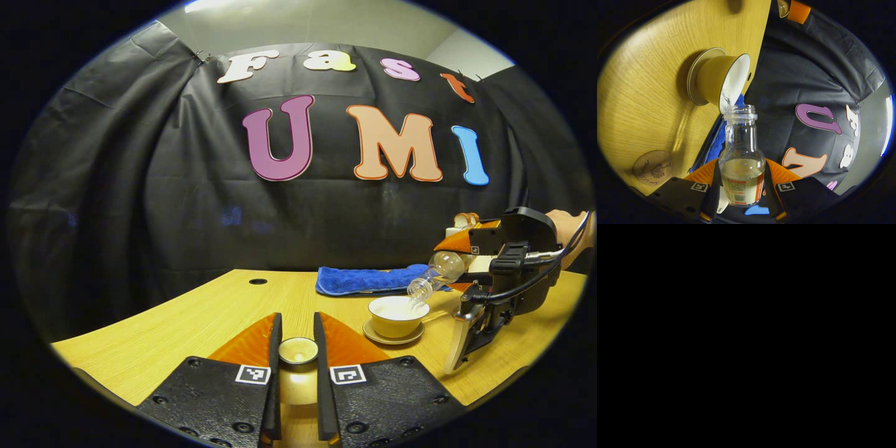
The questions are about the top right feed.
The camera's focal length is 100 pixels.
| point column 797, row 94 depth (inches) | 26.6 |
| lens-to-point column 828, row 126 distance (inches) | 18.6 |
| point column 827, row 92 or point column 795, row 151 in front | point column 795, row 151 |
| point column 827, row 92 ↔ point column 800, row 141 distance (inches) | 25.3 |
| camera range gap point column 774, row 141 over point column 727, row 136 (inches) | 16.6 |
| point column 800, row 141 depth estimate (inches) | 20.5 |
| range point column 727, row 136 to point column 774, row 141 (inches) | 19.2 |
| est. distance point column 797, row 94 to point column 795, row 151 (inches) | 18.1 |
